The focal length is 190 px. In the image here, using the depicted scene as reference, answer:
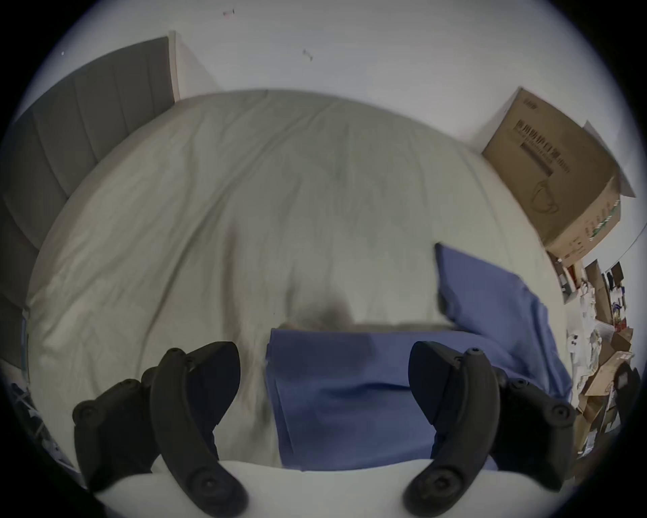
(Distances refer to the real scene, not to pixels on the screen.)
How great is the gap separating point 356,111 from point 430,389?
65.7 centimetres

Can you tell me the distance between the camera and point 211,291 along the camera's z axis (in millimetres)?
147

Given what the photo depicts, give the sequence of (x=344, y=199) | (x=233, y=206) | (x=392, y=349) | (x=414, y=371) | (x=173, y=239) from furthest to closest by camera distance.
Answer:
(x=344, y=199)
(x=233, y=206)
(x=173, y=239)
(x=392, y=349)
(x=414, y=371)

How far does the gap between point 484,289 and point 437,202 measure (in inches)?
6.36

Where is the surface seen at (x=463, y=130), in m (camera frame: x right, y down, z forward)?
(0.653, -0.605, 0.601)

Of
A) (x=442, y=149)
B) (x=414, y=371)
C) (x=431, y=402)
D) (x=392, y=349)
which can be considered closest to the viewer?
(x=431, y=402)

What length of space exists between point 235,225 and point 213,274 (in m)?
0.058

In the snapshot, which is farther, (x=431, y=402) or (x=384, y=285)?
(x=384, y=285)

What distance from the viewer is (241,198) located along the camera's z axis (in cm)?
20.6

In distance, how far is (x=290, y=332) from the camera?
5.60 inches

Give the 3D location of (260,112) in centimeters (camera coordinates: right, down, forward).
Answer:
(-15.7, -36.4, 36.6)

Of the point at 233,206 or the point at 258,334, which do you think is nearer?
the point at 258,334

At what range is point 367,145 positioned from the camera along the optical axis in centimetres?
33.5

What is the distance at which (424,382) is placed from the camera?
7.0 cm

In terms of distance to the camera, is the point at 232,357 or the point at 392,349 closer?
the point at 232,357

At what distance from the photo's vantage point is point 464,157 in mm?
490

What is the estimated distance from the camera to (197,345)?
0.122 m

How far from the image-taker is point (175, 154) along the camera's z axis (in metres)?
0.243

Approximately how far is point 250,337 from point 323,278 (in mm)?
81

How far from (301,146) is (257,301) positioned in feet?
0.875

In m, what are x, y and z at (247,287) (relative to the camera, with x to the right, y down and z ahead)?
(-0.066, 0.024, 0.156)

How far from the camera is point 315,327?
149 millimetres

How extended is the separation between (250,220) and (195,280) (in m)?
0.084
